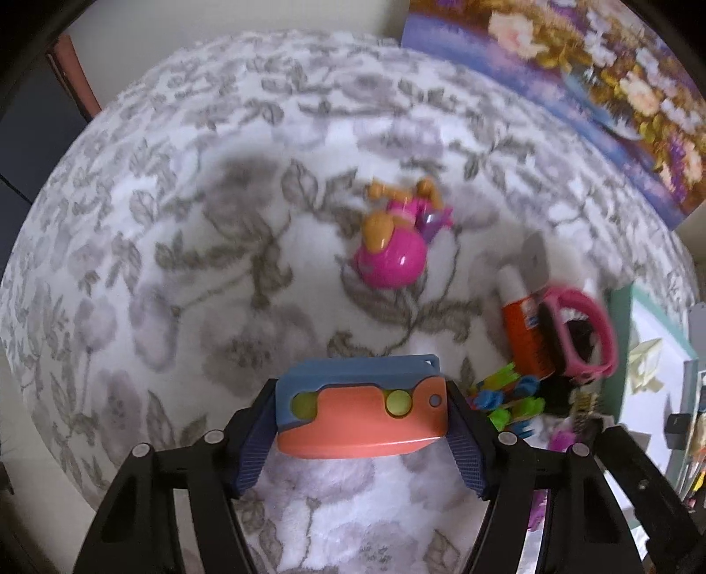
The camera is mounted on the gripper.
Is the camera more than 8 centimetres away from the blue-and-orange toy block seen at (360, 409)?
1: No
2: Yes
2
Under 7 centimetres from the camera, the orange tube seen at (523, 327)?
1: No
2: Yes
1
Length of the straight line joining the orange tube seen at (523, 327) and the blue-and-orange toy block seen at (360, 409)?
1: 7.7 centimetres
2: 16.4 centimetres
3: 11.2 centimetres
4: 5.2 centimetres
3
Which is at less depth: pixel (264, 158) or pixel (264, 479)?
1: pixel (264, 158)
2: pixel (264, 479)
2
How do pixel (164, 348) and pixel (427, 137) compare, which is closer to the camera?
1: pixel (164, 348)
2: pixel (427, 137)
1
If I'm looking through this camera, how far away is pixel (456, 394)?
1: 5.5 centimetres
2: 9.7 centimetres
2
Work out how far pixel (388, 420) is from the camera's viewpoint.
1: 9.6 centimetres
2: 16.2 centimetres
1
